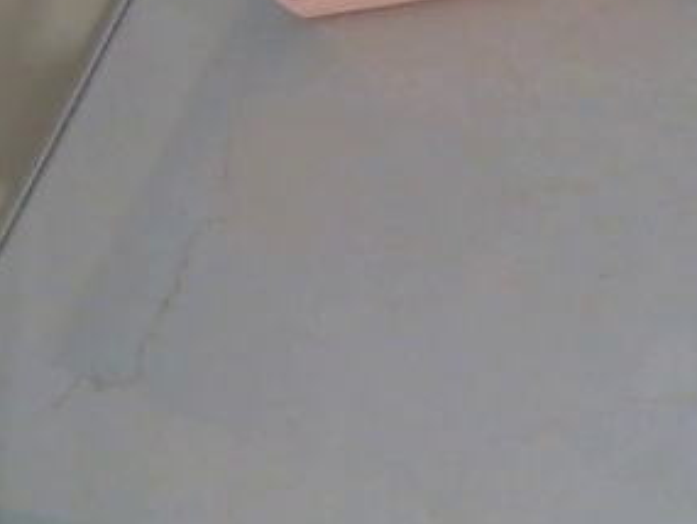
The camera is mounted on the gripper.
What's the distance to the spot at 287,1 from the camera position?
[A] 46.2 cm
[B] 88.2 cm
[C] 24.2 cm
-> [A]
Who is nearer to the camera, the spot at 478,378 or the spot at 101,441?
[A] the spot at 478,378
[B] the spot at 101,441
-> [A]
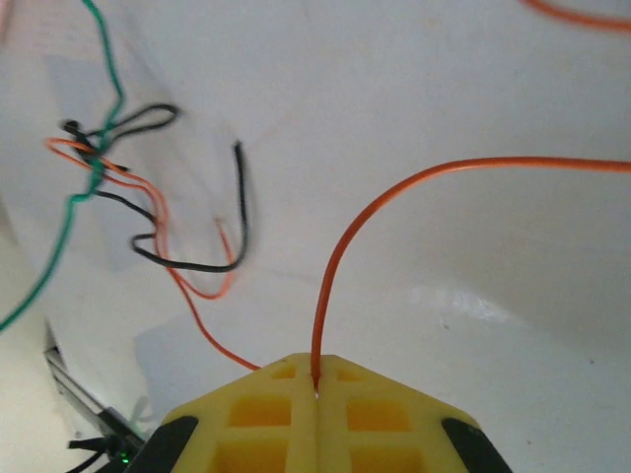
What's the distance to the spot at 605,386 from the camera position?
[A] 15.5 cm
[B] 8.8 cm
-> [B]
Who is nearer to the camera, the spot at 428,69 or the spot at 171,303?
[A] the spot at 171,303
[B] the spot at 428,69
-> [B]
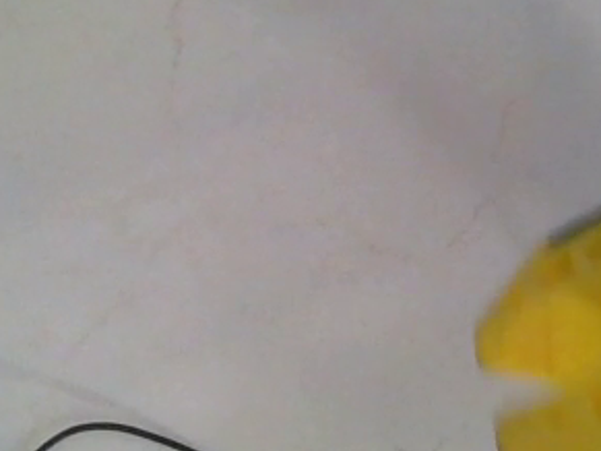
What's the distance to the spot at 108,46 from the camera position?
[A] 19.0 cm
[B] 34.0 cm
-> [B]
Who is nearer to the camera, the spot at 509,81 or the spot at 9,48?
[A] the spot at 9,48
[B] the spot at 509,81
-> [A]
